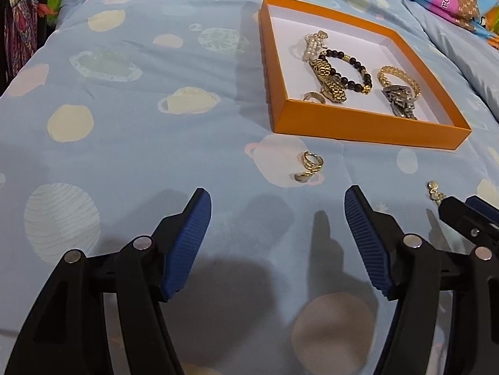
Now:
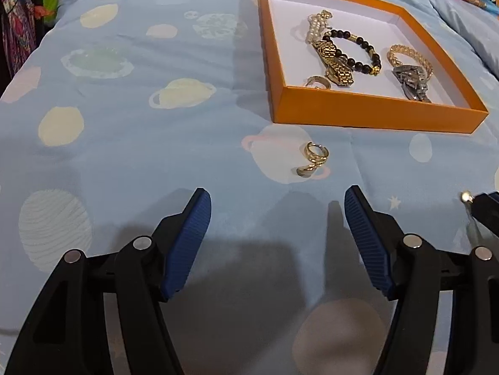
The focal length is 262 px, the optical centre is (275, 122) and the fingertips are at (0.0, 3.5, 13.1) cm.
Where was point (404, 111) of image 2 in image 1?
[392, 127]
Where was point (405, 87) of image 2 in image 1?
[394, 105]
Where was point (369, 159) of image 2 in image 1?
[359, 169]
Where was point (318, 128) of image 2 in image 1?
[314, 139]
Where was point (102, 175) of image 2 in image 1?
[110, 172]
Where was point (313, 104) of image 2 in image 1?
[310, 117]
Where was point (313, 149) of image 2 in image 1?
[310, 158]
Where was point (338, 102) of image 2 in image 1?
[333, 116]
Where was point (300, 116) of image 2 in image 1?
[298, 127]
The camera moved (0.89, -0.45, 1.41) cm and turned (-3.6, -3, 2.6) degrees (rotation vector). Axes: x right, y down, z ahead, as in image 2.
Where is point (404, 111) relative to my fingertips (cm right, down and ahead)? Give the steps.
Same point in image 1: (392, 127)
Lens distortion: too large to triangulate
Estimated depth ~ 17.0 cm
Right of the camera ~ 9.1 cm
Down from the camera ~ -0.8 cm
Offset = (right, down, depth) - fingertips = (9.1, -0.8, 17.0) - (0.0, 3.5, 13.1) = (9.1, -4.3, 3.9) cm
Would the fingertips close on that exact spot? no
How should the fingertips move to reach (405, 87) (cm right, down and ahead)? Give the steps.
Same point in image 1: (394, 105)
Lens distortion: too large to triangulate
Estimated depth ~ 22.4 cm
Right of the camera ~ 12.3 cm
Down from the camera ~ -3.3 cm
Offset = (right, down, depth) - fingertips = (12.3, -3.3, 22.4) - (0.0, 3.5, 13.1) = (12.3, -6.8, 9.3) cm
Would the fingertips close on that exact spot? no
